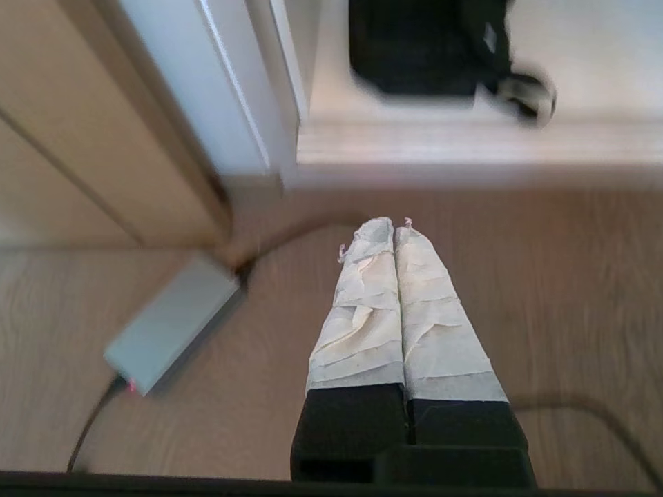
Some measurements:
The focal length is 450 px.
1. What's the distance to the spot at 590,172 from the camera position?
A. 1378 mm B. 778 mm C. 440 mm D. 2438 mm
B
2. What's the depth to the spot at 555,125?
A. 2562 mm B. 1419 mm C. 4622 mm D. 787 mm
D
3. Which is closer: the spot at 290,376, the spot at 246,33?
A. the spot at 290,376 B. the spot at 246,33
B
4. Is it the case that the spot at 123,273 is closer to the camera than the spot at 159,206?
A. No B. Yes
A
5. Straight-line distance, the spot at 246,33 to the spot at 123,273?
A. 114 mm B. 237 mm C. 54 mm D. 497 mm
D
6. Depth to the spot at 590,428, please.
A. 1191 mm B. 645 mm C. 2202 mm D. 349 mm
B
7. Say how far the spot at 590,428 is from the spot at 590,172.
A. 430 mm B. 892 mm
A
